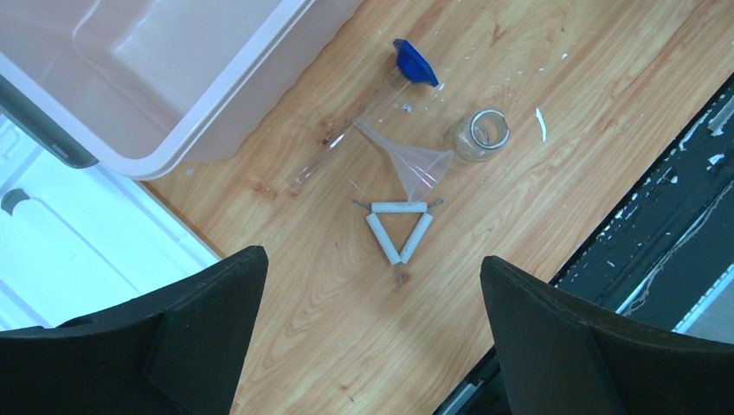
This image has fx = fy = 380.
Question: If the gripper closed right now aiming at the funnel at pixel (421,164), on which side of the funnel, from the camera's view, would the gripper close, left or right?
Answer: left

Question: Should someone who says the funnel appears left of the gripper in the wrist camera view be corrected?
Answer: yes

